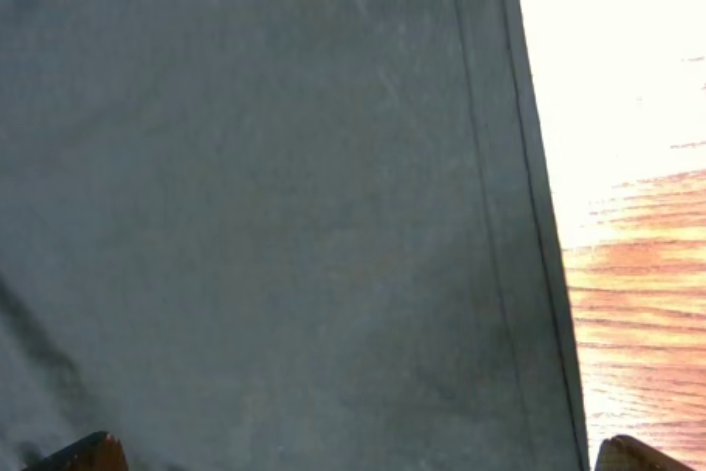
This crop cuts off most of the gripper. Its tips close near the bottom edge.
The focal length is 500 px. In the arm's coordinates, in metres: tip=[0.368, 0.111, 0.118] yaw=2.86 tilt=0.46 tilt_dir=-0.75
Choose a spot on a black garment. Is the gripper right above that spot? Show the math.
Black garment: pixel (214, 253)
Where the gripper would land: (485, 298)
Error right in the picture ≈ -0.141 m
Error up in the picture ≈ 0.008 m
Picture right, in the arm's axes = (cos(yaw), sin(yaw)) = (cos(2.86), sin(2.86)) = (-0.961, 0.278)
Picture up, in the arm's axes = (-sin(yaw), cos(yaw)) = (-0.278, -0.961)
Move = error right × picture right + error up × picture up = -0.141 × (-0.961, 0.278) + 0.008 × (-0.278, -0.961) = (0.133, -0.047) m
Goal = tip + move = (0.368, 0.111) + (0.133, -0.047) = (0.501, 0.064) m
Distance to move = √(0.133² + (-0.047)²) = 0.141 m
Lined up (within 0.02 m)? 0.141 ≥ 0.02, so no
